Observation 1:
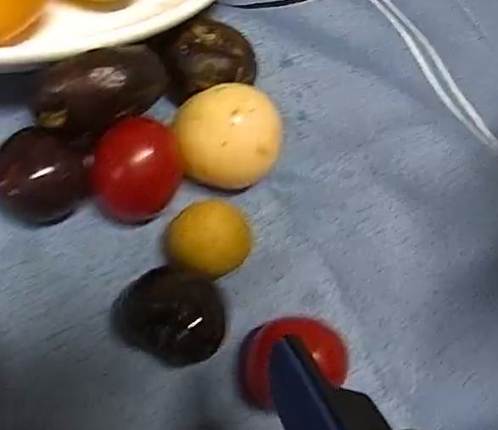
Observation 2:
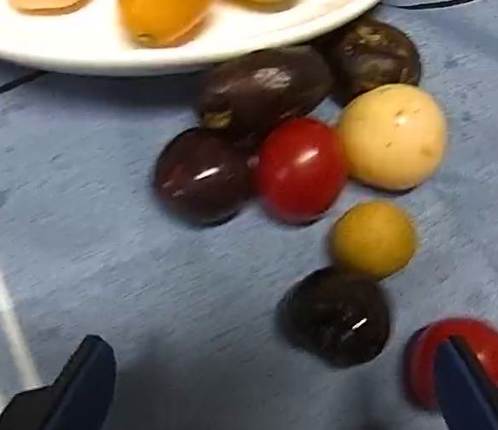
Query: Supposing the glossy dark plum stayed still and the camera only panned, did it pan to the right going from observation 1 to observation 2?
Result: no
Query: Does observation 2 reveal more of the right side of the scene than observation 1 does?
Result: no
